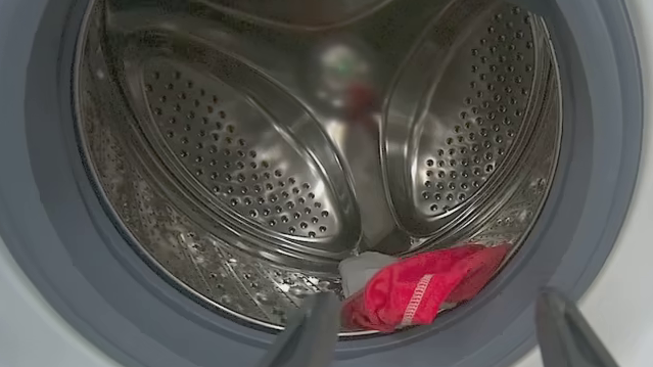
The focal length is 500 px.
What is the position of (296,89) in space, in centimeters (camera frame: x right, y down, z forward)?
(-2.9, -9.9, 55.7)

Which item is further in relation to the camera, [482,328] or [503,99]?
[503,99]

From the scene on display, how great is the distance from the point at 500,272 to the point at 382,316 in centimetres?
8.5

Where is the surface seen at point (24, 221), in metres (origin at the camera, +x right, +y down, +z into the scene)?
(-0.144, 0.019, 0.272)

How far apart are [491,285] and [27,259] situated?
263 millimetres

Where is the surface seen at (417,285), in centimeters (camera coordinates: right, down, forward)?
(5.7, 6.5, 30.7)

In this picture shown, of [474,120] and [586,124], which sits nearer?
[586,124]

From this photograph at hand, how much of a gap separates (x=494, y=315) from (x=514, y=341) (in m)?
0.022

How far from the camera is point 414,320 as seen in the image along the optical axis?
1.014ft

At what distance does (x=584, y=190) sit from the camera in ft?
0.844

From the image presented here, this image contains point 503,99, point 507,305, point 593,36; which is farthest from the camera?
point 503,99

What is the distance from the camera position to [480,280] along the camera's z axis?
32.1 cm

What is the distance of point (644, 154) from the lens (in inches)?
9.60

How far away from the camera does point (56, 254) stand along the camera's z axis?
281 mm

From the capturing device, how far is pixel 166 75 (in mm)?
528

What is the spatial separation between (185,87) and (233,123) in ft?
0.184

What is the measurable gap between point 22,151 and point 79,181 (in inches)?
1.84

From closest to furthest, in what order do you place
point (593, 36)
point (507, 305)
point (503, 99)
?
1. point (593, 36)
2. point (507, 305)
3. point (503, 99)

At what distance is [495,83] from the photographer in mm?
501

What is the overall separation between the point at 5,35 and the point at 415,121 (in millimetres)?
387

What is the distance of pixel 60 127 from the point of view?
0.279m

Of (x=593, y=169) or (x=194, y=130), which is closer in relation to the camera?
(x=593, y=169)

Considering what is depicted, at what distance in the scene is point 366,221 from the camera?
1.975 feet
